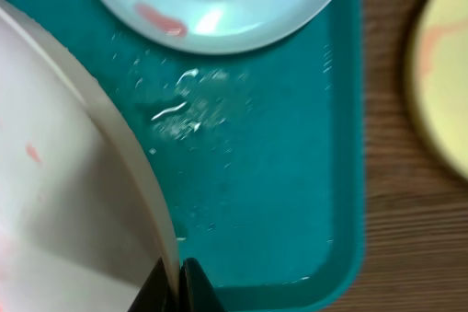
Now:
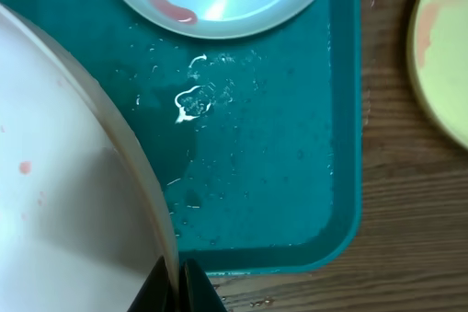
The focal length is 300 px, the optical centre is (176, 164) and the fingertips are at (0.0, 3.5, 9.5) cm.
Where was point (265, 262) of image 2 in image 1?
[259, 304]
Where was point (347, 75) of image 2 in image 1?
[346, 99]
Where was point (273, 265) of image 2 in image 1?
[268, 307]
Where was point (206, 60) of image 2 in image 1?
[196, 76]
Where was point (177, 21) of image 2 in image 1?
[166, 33]
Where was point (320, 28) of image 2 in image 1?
[317, 48]
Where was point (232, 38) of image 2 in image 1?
[224, 53]
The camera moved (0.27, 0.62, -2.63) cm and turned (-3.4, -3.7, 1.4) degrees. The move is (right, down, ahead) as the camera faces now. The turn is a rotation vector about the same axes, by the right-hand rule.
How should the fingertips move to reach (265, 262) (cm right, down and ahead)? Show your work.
Same point in image 1: (259, 304)
Lens distortion: small
Without the rotation = (259, 304) rotated by (3.4, 3.7, -1.4) degrees = (281, 283)
Disparity in y = 283 - 262 = 21 px
Pixels from centre = 283 - 164 = 119 px
Depth = (focal length * move down - pixels from centre * move ahead) / disparity = (300 * 0.62 - 119 * (-2.63)) / 21 = (186 - (-312.97)) / 21 = 498.97 / 21 = 23.8 cm
Right of the camera = (x - centre x) * depth / focal length = (265 - 176) * 23.8 / 300 = 7.1 cm
Down from the camera = (y - centre y) * depth / focal length = (262 - 164) * 23.8 / 300 = 7.8 cm
Offset = (right, down, depth) - fingertips = (7.1, 7.8, 23.8) - (0.0, 3.5, 9.5) = (7.1, 4.3, 14.3) cm
Would the fingertips close on that exact spot? no
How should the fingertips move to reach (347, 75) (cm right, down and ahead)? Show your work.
Same point in image 1: (346, 99)
Lens distortion: small
Without the rotation = (346, 99) rotated by (3.4, 3.7, -1.4) degrees = (374, 72)
Disparity in x = 374 - 347 = 27 px
Pixels from centre = 374 - 176 = 198 px
Depth = (focal length * move right - pixels from centre * move ahead) / disparity = (300 * 0.27 - 198 * (-2.63)) / 27 = (81 - (-520.74)) / 27 = 601.74 / 27 = 22.3 cm
Right of the camera = (x - centre x) * depth / focal length = (347 - 176) * 22.3 / 300 = 12.7 cm
Down from the camera = (y - centre y) * depth / focal length = (75 - 164) * 22.3 / 300 = -6.6 cm
Offset = (right, down, depth) - fingertips = (12.7, -6.6, 22.3) - (0.0, 3.5, 9.5) = (12.7, -10.1, 12.8) cm
Would the fingertips close on that exact spot? no
